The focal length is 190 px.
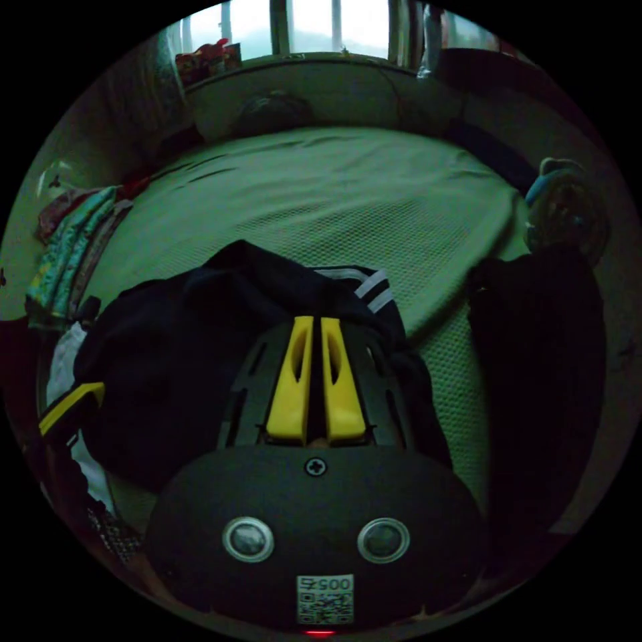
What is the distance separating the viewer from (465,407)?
15.8 centimetres

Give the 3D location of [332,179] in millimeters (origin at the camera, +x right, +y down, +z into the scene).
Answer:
(18, -310, 324)

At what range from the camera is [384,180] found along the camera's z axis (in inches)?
12.81

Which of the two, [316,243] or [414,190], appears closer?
[316,243]

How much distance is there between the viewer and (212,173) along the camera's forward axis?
396 millimetres

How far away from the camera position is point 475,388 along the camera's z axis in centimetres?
16.2

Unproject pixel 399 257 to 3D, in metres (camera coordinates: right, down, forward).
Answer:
(0.103, -0.093, 0.232)

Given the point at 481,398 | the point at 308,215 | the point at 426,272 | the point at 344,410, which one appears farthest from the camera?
the point at 308,215

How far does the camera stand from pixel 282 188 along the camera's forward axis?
1.021 feet

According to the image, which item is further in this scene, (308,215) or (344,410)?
(308,215)

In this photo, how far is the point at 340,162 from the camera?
377mm

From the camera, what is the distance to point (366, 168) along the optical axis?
35.5cm

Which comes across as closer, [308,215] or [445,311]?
[445,311]

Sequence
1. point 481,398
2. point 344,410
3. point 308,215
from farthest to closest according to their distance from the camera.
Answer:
point 308,215 → point 481,398 → point 344,410

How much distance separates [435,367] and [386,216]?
0.24 metres

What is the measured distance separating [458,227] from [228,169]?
0.61 metres

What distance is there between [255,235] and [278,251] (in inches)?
2.27

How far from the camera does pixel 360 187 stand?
0.31m

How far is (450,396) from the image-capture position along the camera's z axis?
0.536 feet

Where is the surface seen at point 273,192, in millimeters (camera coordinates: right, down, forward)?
(-97, -264, 306)

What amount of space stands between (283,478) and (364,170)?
20.89 inches

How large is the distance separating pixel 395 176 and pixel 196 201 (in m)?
0.47

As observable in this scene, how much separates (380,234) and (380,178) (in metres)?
0.21
